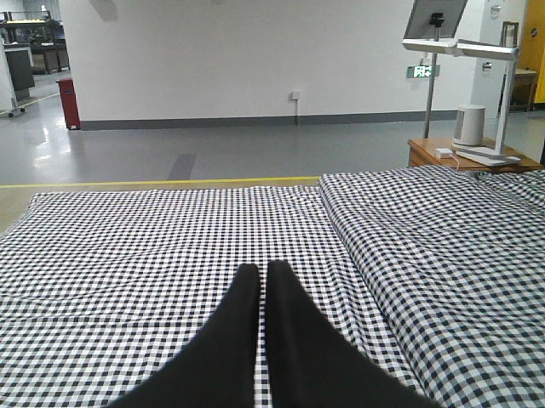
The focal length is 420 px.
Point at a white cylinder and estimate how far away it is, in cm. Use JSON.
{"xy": [470, 124], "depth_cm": 188.7}
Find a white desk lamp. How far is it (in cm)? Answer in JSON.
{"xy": [459, 46], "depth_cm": 152.8}
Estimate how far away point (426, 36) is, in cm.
219.2
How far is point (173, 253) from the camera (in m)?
1.093
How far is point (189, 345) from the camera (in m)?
0.076
